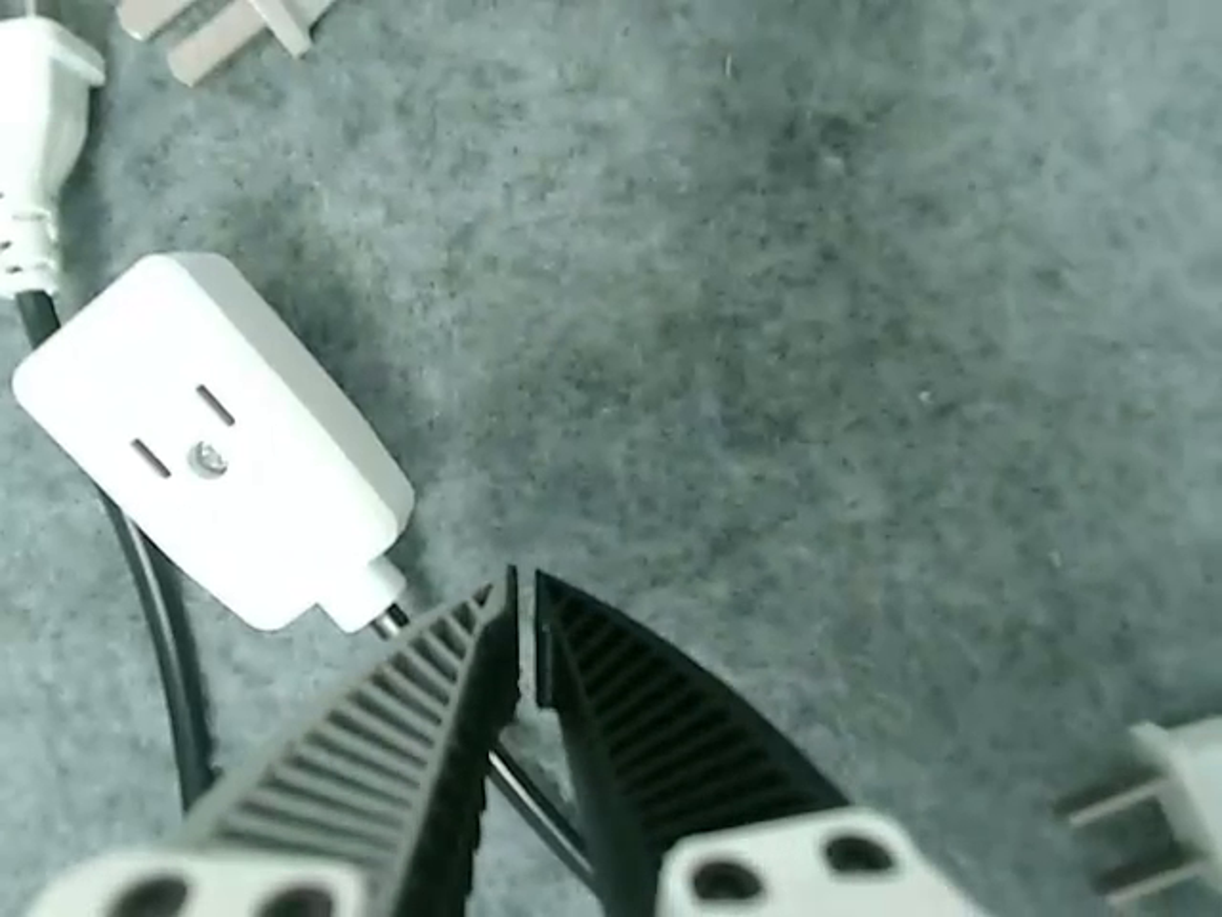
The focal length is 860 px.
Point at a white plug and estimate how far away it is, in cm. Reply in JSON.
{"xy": [180, 392], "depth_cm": 11.4}
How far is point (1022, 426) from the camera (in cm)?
12.9
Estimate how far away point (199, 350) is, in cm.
11.3
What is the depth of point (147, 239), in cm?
13.9
